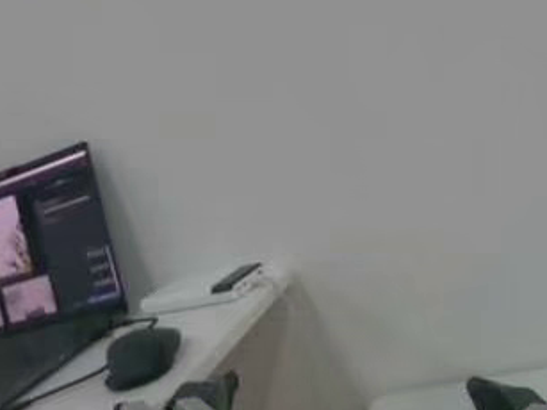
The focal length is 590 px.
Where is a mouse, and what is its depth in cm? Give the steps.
Pixel: (141, 352)
Edges: (108, 367), (176, 346)
Size in pixels = √((176 - 108)² + (367 - 346)²) = 71 px
Physical size ≈ 6.6 cm
Distance = focal length · physical size / size in pixels = 590 · 6.6 / 71 = 54.8 cm
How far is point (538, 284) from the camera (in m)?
0.721
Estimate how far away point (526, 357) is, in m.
0.747
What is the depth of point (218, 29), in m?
0.754
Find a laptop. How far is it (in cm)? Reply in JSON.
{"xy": [9, 278], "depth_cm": 90.5}
